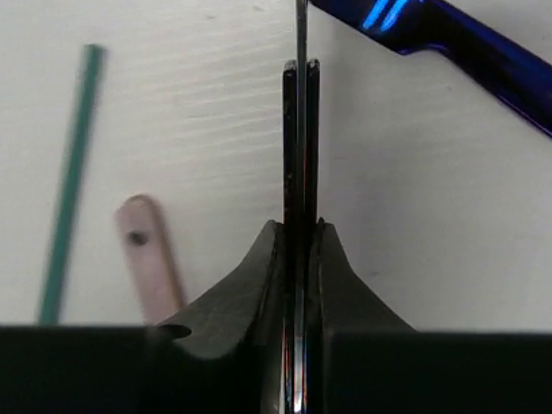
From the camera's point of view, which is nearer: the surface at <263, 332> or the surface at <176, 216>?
The surface at <263, 332>.
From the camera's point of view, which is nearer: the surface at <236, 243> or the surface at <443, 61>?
The surface at <443, 61>.
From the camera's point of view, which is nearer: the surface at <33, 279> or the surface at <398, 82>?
The surface at <398, 82>.
